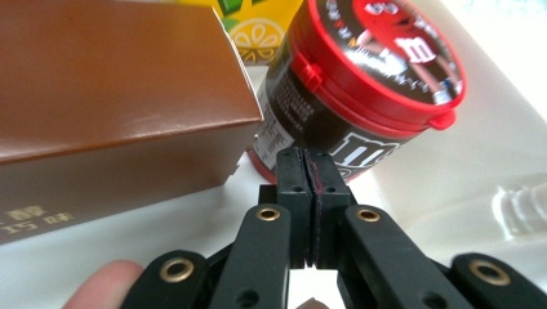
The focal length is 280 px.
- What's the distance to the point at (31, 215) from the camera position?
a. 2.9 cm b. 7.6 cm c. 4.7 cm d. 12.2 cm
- b.
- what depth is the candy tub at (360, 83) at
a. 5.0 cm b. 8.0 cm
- b.
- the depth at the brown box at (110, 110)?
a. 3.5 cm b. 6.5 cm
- b.
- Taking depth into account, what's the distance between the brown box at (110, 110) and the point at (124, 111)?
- 0.3 cm
